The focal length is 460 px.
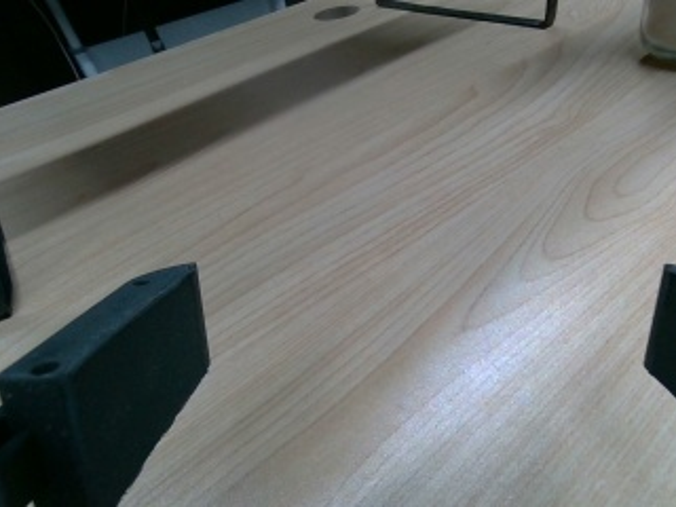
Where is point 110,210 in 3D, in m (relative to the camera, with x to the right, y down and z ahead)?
(-0.110, -0.021, 0.234)

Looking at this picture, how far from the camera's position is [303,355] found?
0.476ft

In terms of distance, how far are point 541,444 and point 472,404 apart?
0.020m

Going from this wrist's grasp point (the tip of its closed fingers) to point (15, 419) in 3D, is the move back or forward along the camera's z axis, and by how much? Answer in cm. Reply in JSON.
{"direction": "back", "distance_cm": 5.2}

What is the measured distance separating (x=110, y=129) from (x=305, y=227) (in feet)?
0.627

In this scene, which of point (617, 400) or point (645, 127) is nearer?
point (617, 400)

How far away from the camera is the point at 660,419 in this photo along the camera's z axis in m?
0.108

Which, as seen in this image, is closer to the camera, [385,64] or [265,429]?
[265,429]

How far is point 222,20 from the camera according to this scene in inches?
57.89

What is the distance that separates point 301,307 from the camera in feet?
0.528

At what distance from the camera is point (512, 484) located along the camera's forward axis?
10.5 cm

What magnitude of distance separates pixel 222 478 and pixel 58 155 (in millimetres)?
255

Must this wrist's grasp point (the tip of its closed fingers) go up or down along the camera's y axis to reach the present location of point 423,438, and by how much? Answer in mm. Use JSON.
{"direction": "down", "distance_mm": 41}

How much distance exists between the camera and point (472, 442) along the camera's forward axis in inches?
4.49

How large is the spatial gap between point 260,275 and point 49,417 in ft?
0.387

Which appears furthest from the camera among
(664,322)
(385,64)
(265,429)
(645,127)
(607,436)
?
(385,64)

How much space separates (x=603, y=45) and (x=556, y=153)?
0.469 ft

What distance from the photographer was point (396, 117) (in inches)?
10.15

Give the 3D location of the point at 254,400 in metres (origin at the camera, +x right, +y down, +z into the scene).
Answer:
(-0.024, 0.043, 0.136)

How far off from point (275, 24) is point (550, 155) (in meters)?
0.349

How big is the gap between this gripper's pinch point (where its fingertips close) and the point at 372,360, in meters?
0.038

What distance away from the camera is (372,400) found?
0.423 feet

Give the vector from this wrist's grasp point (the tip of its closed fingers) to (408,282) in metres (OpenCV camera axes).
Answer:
(0.005, 0.002, 0.048)

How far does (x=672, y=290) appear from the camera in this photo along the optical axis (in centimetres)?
7.8

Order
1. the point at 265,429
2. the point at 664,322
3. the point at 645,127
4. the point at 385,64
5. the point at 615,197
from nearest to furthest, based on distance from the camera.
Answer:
1. the point at 664,322
2. the point at 265,429
3. the point at 615,197
4. the point at 645,127
5. the point at 385,64

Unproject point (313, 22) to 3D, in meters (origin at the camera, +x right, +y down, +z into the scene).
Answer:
(-0.022, -0.220, 0.438)
